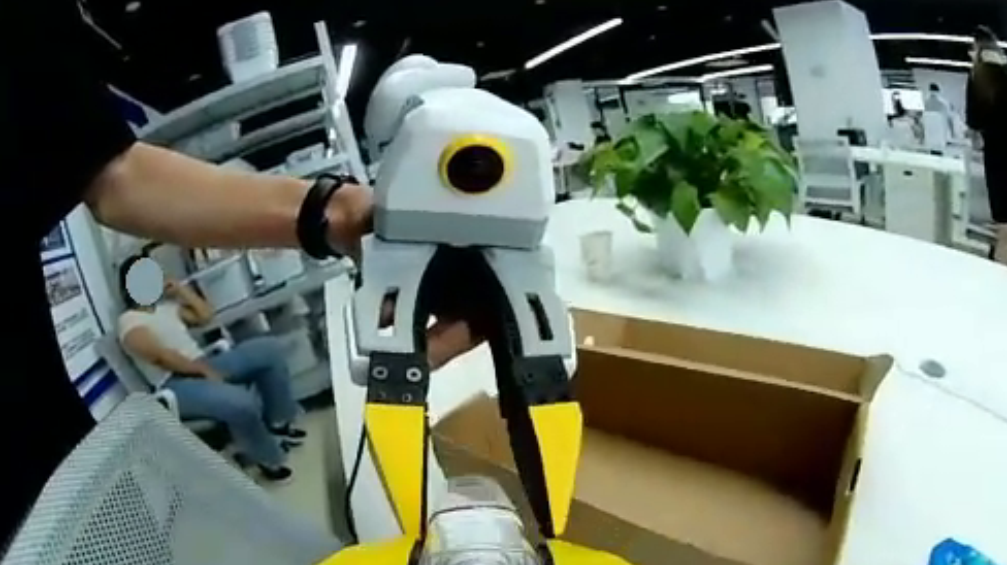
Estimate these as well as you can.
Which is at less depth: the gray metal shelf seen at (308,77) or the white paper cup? the white paper cup
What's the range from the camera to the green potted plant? 572 mm
